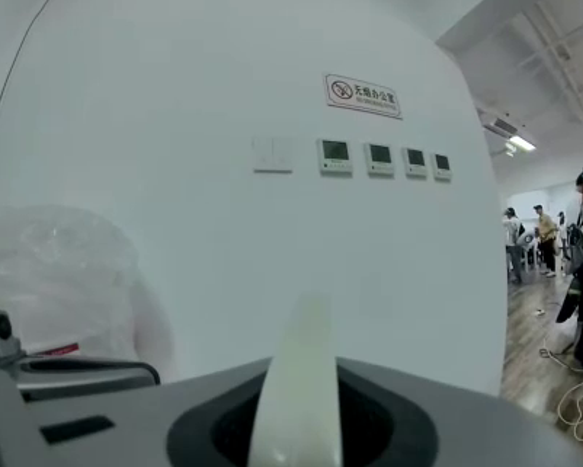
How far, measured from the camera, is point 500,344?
0.65 m

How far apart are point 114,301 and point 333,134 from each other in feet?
1.82

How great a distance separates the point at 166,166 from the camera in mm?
418

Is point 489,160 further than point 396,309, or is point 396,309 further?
point 489,160

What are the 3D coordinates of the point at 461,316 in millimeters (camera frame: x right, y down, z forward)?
(568, 272, 584)

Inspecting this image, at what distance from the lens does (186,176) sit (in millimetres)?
427

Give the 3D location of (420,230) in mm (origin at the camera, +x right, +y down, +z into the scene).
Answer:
(367, -12, 564)

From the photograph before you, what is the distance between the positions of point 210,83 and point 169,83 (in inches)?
3.83

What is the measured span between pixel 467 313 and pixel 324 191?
64.8 cm

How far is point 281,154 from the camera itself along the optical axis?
0.48 metres

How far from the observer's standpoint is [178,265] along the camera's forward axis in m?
0.40

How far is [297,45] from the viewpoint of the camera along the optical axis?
0.53m

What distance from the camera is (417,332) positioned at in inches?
20.86

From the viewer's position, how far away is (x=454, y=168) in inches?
25.03

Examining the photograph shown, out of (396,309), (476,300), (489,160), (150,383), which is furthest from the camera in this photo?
(489,160)

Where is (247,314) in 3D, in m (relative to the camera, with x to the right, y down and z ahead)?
(-0.090, 0.166, 0.427)

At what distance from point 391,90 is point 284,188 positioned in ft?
1.66

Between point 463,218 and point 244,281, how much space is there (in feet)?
2.35

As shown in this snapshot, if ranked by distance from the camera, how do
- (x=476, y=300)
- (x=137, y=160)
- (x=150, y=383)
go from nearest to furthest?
(x=150, y=383), (x=137, y=160), (x=476, y=300)

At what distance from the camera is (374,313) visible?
1.640 feet

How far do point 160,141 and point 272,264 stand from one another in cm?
35.6

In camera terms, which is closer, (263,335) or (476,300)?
(263,335)

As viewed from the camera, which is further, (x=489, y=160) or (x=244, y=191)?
(x=489, y=160)
